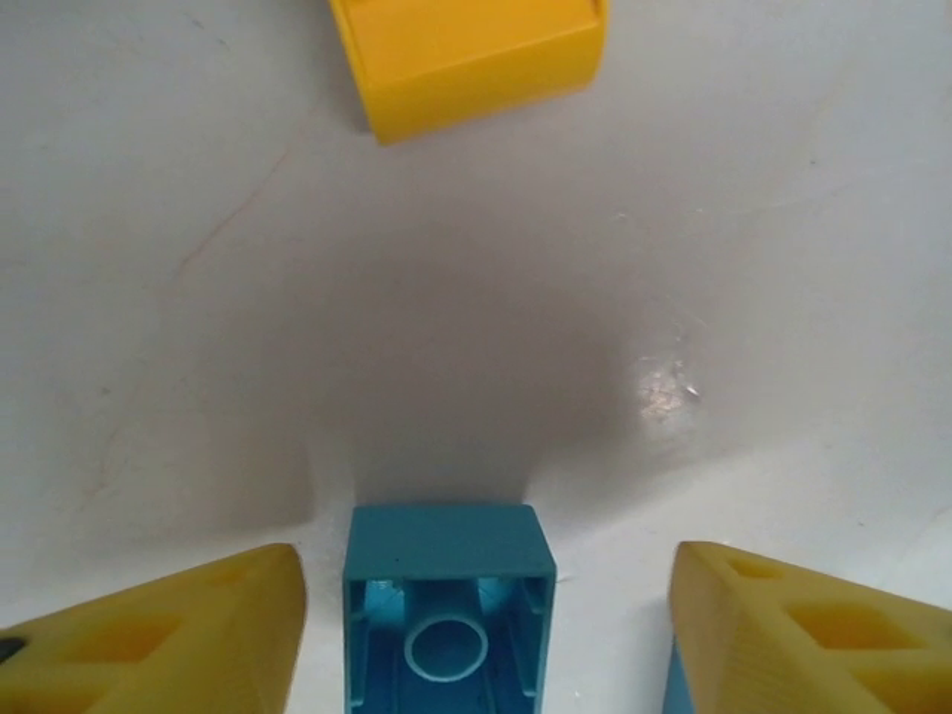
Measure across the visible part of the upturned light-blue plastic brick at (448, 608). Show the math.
Real span ~ 3.1 cm
Opposite edges: (344, 608), (552, 608)
Apparent span = 552 - 344 = 208 px
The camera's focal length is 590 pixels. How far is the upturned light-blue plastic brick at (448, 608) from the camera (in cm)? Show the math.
Distance from the camera = focal length * real span / apparent span = 590 * 3.1 / 208 = 8.8 cm
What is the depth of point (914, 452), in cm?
11.6
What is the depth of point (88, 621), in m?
0.068
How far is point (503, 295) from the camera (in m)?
0.097
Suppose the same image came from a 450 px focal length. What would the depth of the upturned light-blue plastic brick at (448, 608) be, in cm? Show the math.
Distance from the camera = focal length * real span / apparent span = 450 * 3.1 / 208 = 6.7 cm
